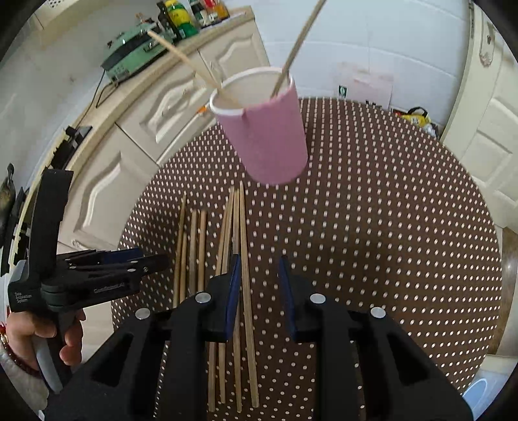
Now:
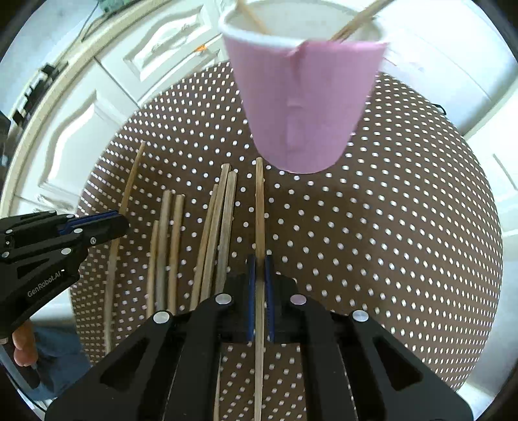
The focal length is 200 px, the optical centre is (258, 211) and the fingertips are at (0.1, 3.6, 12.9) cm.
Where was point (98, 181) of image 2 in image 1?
[134, 229]
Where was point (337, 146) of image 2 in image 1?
[296, 164]
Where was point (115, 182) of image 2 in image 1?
[149, 228]
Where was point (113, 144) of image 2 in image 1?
[143, 201]
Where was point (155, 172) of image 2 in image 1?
[178, 217]
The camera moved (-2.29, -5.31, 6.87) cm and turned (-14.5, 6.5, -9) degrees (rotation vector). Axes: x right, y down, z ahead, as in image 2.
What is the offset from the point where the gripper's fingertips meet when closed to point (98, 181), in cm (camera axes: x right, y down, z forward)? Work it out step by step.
In image 1: (134, 229)
Lens distortion: too large to triangulate
Depth by eye ≈ 17.4 cm
Right of the camera ≈ -18.5 cm
Down from the camera ≈ -3.4 cm
Offset = (right, down, depth) − fingertips = (-18.5, -3.4, 17.4) − (0.1, 3.6, 12.9) = (-18.6, -7.0, 4.5) cm
Would the fingertips close on that exact spot? no
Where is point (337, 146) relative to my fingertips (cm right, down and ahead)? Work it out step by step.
In image 1: (296, 164)
Lens distortion: too large to triangulate
Depth by eye ≈ 11.5 cm
Right of the camera ≈ 5.0 cm
Down from the camera ≈ -4.1 cm
Offset = (right, down, depth) − fingertips = (5.0, -4.1, 11.5) − (0.1, 3.6, 12.9) = (4.9, -7.7, -1.4) cm
Would the fingertips close on that exact spot? no
